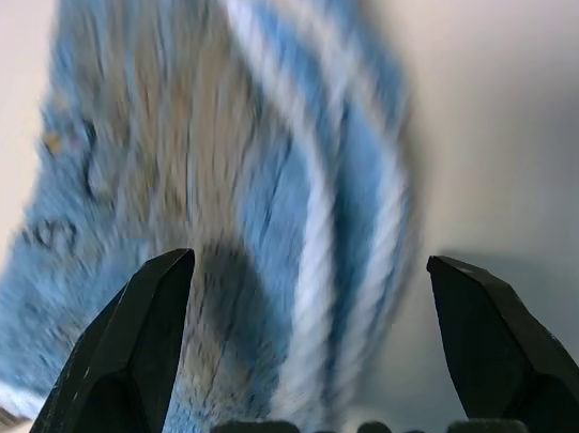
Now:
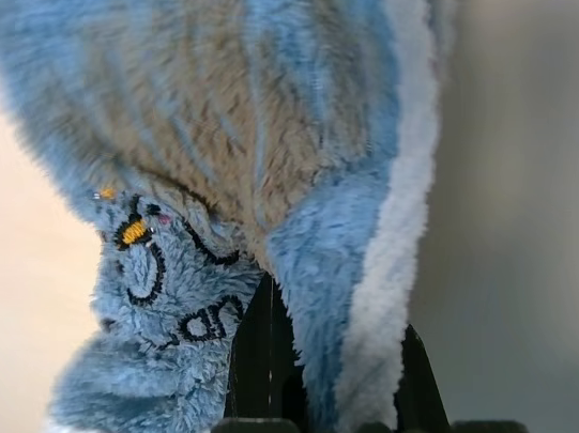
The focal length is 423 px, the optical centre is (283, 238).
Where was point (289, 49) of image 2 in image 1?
out of view
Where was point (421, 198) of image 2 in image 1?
moved
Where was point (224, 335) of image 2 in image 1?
out of view
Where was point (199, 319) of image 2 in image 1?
out of view
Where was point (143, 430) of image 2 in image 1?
out of view
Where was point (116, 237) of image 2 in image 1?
moved
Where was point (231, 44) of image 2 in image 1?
out of view
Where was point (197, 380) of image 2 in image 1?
out of view
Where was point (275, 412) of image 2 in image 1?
on the gripper
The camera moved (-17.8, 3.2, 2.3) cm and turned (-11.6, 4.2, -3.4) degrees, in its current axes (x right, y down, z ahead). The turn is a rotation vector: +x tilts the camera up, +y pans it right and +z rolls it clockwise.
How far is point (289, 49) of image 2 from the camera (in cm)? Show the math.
In image 1: out of view, so can't triangulate
Depth by eye ≈ 9.4 cm
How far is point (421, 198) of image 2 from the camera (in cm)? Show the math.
In image 1: it moved, so can't triangulate
Depth by eye ≈ 8.8 cm
